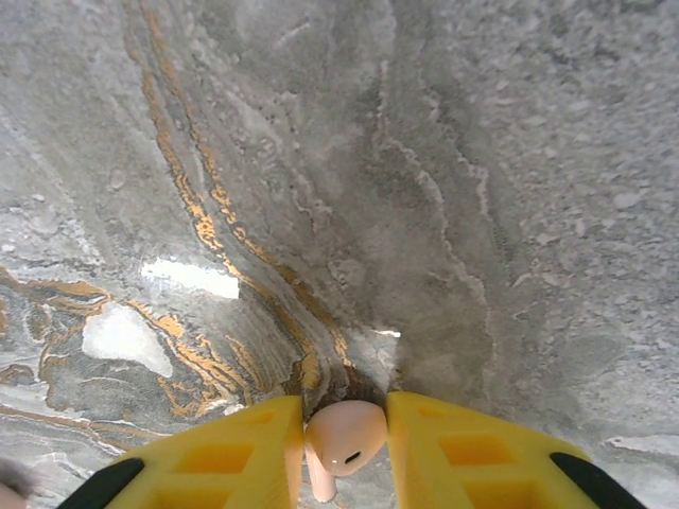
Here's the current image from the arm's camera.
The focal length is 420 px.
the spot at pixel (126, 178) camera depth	7.5 cm.
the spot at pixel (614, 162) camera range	6.5 cm.
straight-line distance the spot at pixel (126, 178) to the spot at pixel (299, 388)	5.6 cm.
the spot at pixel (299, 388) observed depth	9.3 cm.
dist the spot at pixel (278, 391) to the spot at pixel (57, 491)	8.3 cm.
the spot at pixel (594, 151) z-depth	6.5 cm.
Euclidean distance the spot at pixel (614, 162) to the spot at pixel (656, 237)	1.6 cm.
